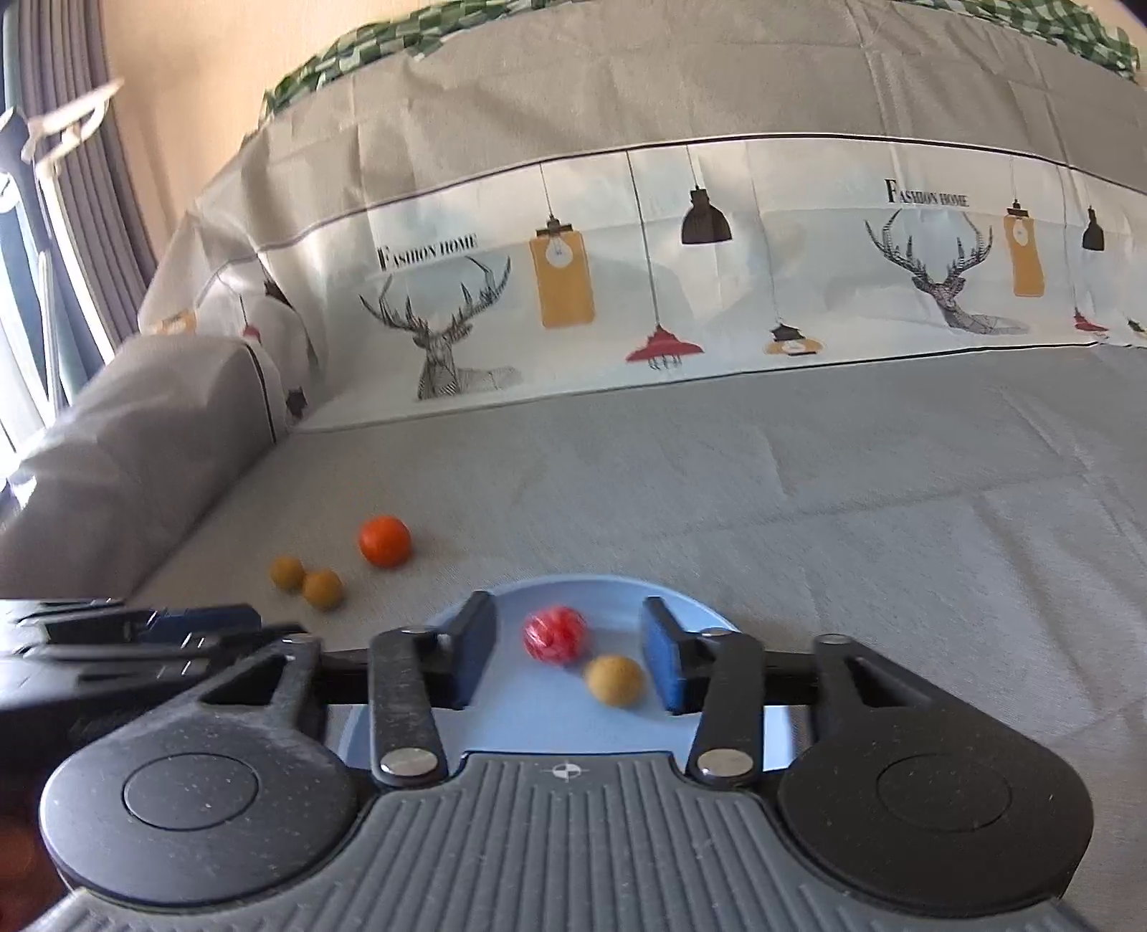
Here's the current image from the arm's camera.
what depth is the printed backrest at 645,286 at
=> around 0.559 metres
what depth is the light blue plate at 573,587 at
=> around 0.279 metres
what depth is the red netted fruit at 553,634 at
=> around 0.256 metres
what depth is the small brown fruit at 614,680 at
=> around 0.231 metres
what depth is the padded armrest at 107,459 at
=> around 0.322 metres
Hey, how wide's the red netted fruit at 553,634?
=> around 0.033 metres
